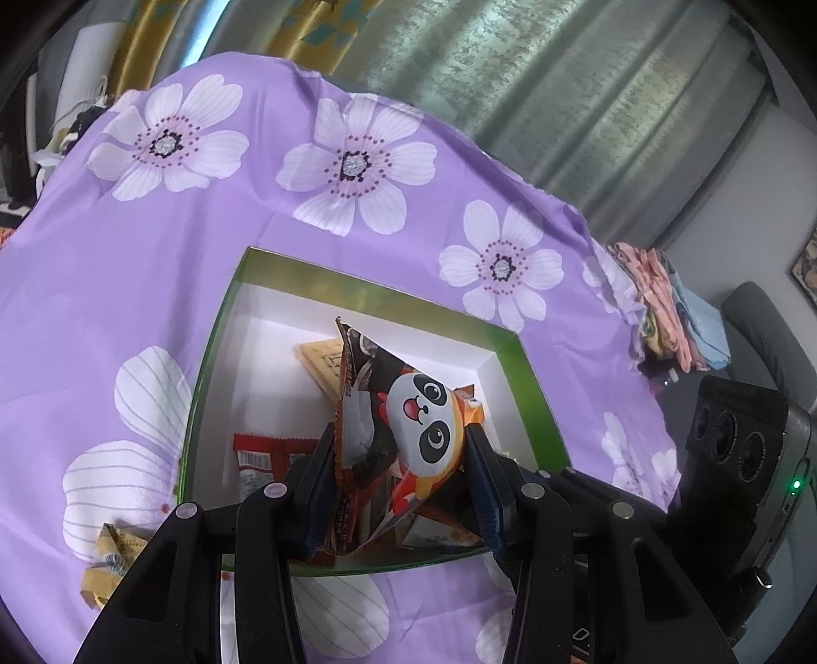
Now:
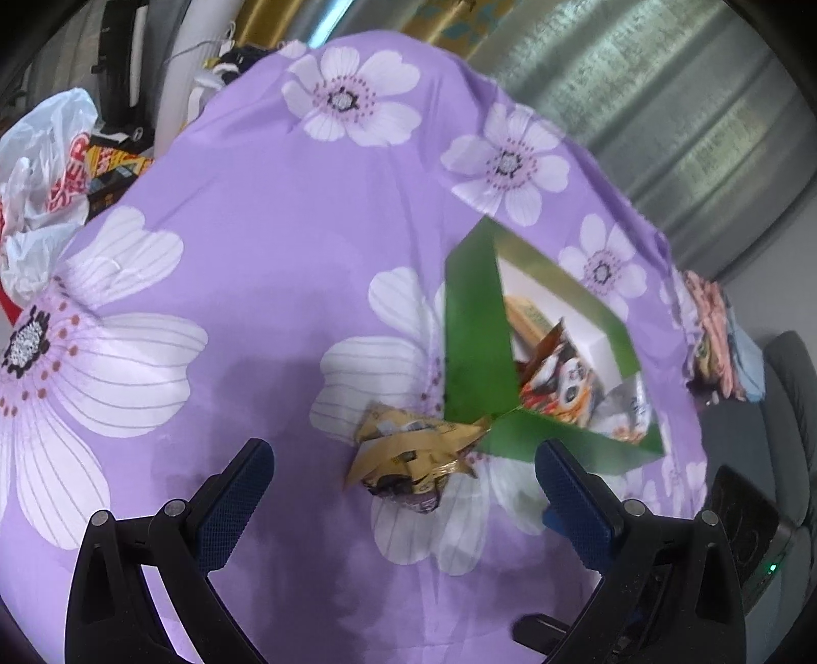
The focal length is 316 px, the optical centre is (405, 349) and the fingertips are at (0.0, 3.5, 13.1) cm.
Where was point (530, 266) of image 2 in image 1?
[356, 295]
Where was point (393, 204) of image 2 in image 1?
[174, 260]
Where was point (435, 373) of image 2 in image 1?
[176, 479]
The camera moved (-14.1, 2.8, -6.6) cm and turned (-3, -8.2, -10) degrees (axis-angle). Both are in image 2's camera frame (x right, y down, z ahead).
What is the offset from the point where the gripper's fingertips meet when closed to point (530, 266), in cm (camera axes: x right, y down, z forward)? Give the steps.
Match in image 1: (356, 295)
Lens distortion: too large to triangulate
Estimated depth ≈ 30.9 cm
Right of the camera ≈ 13.3 cm
Down from the camera ≈ -8.8 cm
From the fingertips = (right, down, depth) - fingertips = (13.3, -8.8, 30.9) - (0.0, 3.5, 13.1) = (13.3, -12.3, 17.8) cm
Is that point where the fingertips would close? no
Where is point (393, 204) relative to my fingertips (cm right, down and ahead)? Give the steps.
Match in image 1: (174, 260)
Lens distortion: too large to triangulate
Estimated depth ≈ 30.0 cm
Right of the camera ≈ -1.2 cm
Down from the camera ≈ -14.9 cm
From the fingertips = (right, down, depth) - fingertips = (-1.2, -14.9, 30.0) - (0.0, 3.5, 13.1) = (-1.2, -18.4, 16.9) cm
Is that point where the fingertips would close? no
